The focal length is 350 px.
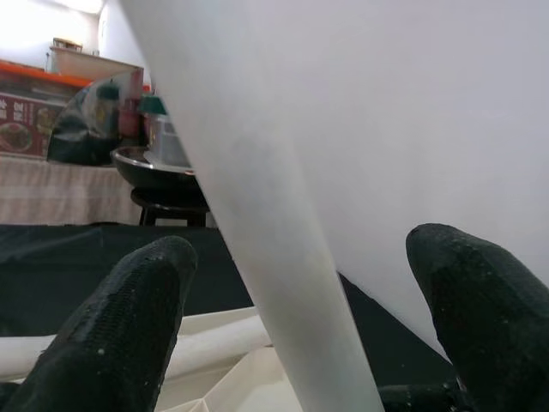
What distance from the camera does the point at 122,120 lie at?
1.17 metres

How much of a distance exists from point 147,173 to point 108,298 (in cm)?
94.0

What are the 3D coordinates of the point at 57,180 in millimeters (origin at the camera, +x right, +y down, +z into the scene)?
(-703, -79, 1097)

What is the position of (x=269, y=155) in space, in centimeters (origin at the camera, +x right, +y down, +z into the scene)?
(-0.2, -1.2, 8.4)

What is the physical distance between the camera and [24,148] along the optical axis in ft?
3.45

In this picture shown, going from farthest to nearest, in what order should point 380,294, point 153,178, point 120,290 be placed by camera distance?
point 153,178
point 380,294
point 120,290

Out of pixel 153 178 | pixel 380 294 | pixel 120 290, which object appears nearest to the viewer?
pixel 120 290

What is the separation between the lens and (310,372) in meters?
0.10

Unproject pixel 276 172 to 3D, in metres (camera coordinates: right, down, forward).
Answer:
(-0.001, -0.008, 0.085)

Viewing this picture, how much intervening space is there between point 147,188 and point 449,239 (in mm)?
983

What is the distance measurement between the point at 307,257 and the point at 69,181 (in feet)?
4.05

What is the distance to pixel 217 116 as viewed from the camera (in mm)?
80

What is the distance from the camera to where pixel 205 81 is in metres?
0.08

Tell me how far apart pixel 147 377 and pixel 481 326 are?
6.6 centimetres

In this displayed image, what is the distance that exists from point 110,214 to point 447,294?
4.259ft

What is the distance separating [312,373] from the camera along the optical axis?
0.10 metres

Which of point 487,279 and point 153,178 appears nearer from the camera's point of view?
point 487,279

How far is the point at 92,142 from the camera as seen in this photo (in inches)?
44.33

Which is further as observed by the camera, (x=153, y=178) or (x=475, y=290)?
(x=153, y=178)

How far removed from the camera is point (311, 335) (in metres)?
0.09

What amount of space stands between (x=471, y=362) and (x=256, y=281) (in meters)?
0.05

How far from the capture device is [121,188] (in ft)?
3.88

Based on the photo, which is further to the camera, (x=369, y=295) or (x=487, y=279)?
(x=369, y=295)
